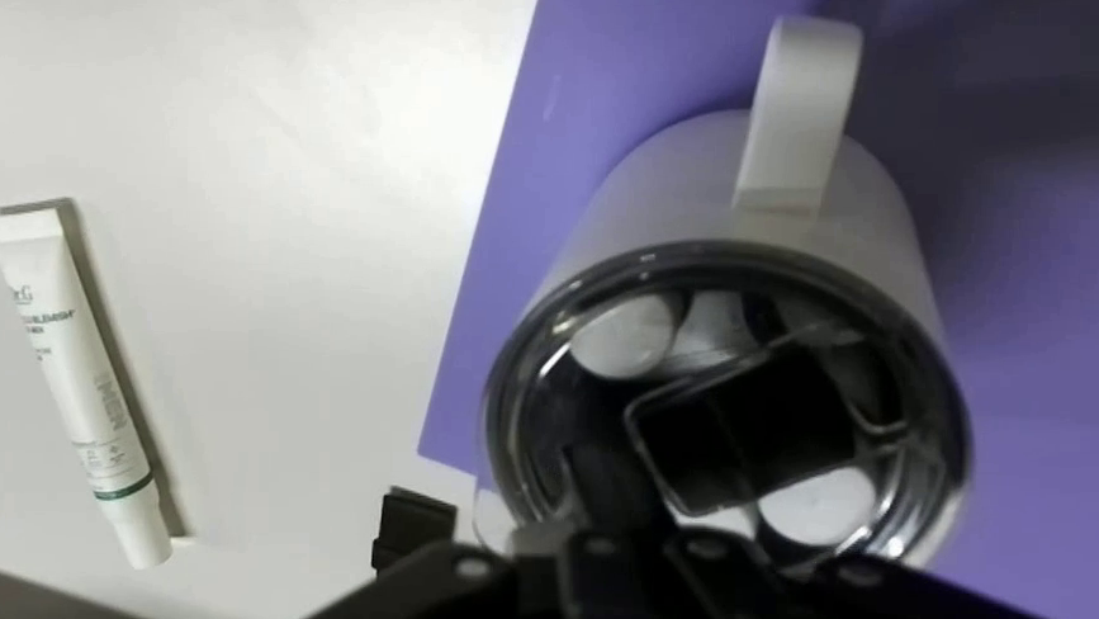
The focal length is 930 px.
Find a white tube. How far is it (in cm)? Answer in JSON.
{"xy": [22, 234], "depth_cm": 31.9}
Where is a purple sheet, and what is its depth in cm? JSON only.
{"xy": [1047, 100], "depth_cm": 20.9}
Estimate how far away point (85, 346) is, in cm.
33.2
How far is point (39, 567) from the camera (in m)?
0.428
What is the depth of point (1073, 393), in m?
0.239
